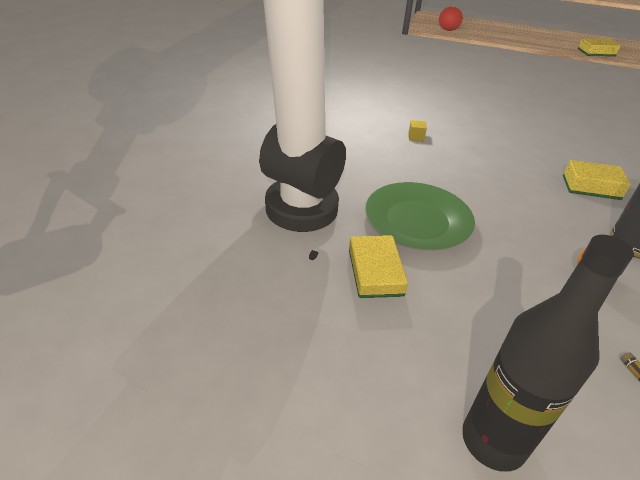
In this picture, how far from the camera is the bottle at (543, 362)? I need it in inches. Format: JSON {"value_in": 15.9}
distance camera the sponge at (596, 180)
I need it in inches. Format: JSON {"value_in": 36.3}
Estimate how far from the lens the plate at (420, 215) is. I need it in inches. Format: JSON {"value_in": 34.0}
